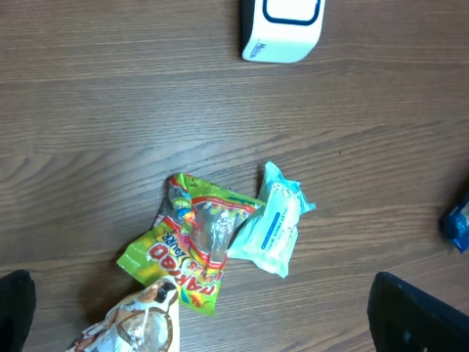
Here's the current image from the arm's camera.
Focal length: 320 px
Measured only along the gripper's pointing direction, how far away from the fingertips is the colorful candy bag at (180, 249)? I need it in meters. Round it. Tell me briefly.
0.22 m along the approach axis.
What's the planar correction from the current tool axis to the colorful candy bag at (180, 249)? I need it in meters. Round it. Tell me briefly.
Go 0.02 m left and 0.17 m down.
